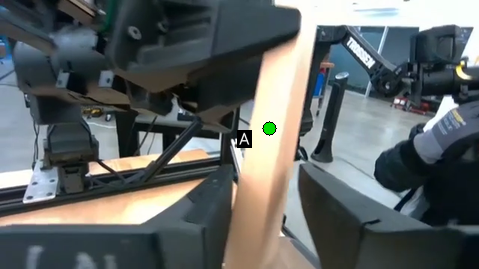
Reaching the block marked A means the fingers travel 0.1 cm right, 2.7 cm up and 0.7 cm back.
